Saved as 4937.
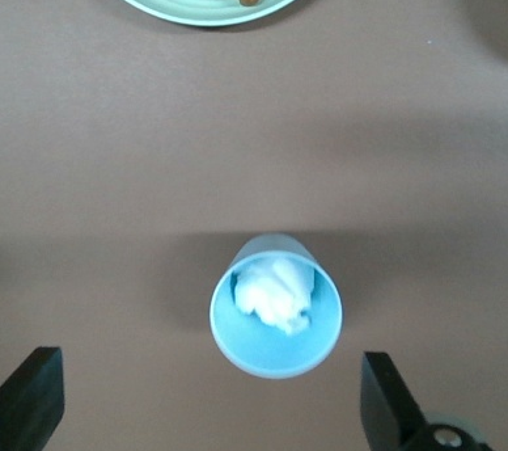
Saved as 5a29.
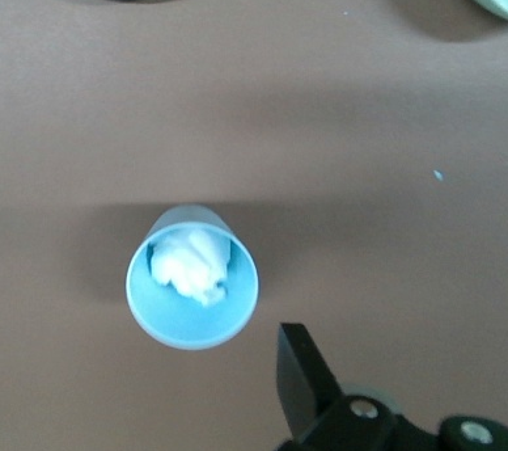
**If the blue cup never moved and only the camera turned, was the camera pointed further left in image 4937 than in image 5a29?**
yes

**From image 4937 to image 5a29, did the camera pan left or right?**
right

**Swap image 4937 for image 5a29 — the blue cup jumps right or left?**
left

